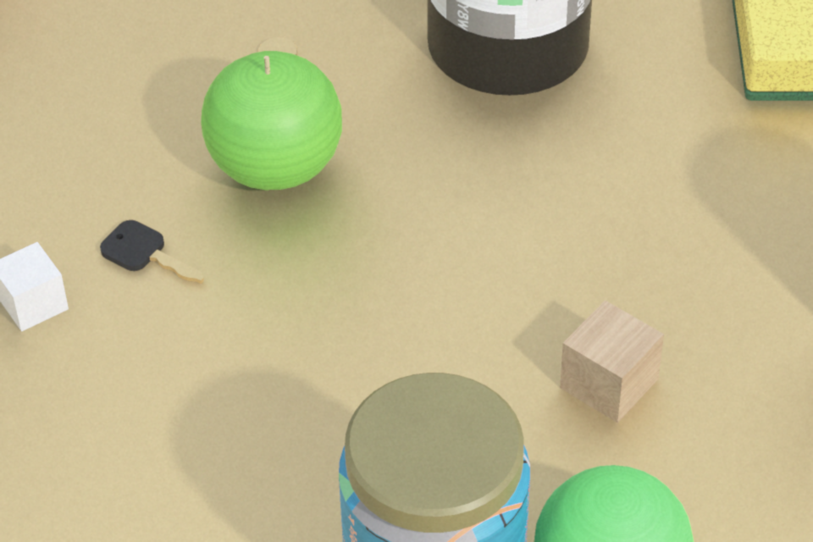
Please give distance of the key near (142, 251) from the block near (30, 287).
6.7 cm

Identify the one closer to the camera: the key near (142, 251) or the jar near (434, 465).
The jar

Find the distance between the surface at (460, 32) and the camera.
108.0 cm

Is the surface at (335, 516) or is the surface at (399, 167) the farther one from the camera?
The surface at (399, 167)

